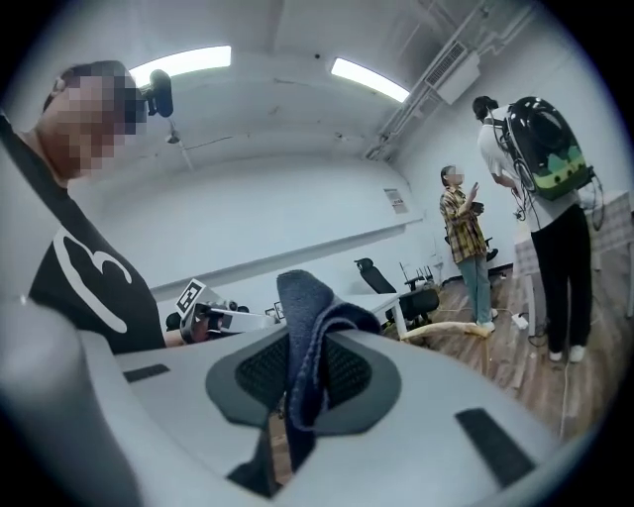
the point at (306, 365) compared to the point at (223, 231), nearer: The point at (306, 365)
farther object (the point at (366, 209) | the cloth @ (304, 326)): The point at (366, 209)
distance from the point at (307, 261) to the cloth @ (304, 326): 1.8m
